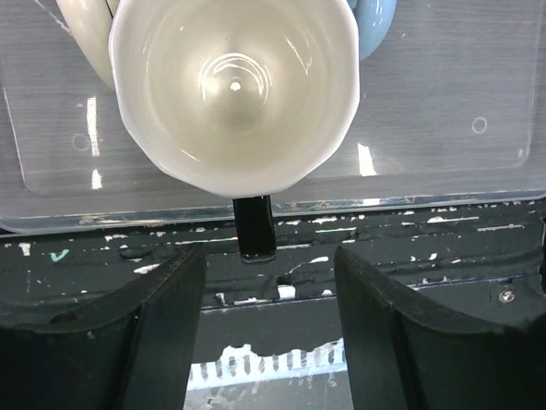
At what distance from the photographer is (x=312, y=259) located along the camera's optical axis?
0.260 meters

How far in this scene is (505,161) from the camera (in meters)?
0.261

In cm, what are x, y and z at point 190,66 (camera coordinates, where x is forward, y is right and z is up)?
(12.7, -2.9, 4.8)

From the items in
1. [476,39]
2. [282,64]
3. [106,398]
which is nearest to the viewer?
[106,398]

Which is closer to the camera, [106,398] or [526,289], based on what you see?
[106,398]

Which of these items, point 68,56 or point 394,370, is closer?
point 394,370

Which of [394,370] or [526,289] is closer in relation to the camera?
[394,370]

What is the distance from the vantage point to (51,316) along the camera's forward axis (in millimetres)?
245

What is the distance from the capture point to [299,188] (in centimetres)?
24.7

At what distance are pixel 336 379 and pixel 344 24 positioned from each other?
260mm

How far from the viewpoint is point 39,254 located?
235 mm

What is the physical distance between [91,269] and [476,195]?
0.910 feet

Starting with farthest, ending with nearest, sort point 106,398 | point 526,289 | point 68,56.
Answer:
point 526,289 > point 68,56 > point 106,398

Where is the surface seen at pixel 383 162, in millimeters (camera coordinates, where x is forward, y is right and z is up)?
(250, 76, 29)

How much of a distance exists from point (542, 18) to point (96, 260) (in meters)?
0.339

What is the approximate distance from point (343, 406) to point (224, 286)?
0.480 feet

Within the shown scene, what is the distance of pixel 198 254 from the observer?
14.0cm

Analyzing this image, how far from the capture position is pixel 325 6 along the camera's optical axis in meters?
0.118

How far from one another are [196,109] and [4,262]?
0.194m

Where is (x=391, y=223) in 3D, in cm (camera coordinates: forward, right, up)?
(26.1, 8.6, -1.4)

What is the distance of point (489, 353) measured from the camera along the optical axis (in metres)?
0.046

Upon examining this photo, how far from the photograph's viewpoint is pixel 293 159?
13.0 cm

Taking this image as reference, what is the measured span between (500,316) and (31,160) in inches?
14.21
